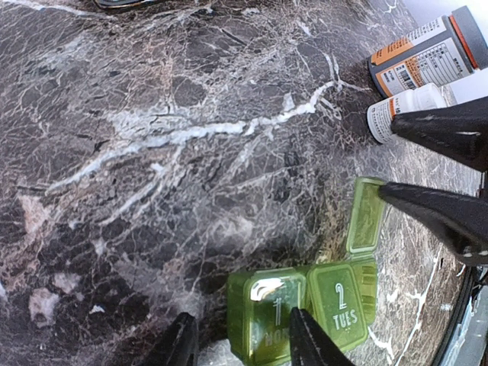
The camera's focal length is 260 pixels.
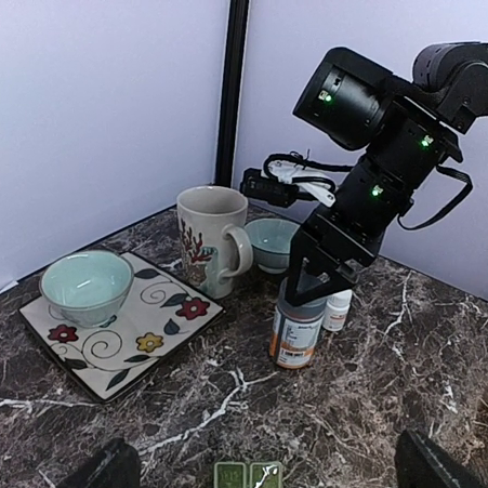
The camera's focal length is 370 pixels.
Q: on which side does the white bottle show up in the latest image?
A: right
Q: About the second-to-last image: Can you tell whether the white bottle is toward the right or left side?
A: right
